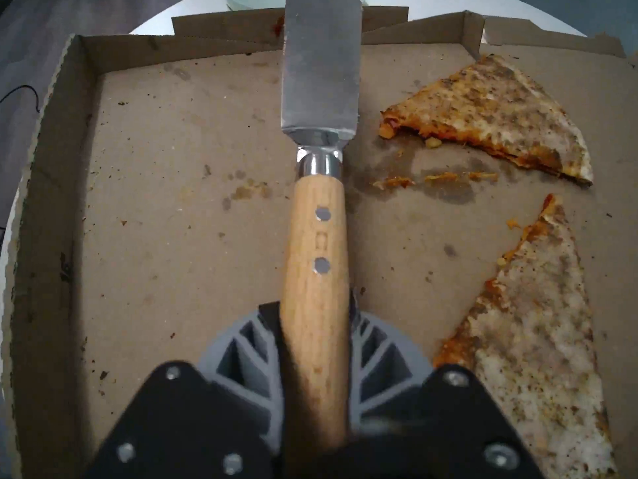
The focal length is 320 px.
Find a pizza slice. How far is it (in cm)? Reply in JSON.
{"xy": [523, 338], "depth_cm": 16.4}
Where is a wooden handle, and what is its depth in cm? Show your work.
Location: (315, 294)
Edge pixels: (281, 323), (348, 323)
Span in pixels = 348 − 281 = 67 px
Physical span ≈ 2.1 cm
Depth = focal length × physical span / span in pixels = 320 × 2.1 / 67 = 10.0 cm
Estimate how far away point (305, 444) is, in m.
0.079
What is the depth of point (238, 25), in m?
0.286
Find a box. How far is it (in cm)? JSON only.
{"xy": [148, 238], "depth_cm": 19.1}
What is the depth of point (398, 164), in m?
0.244
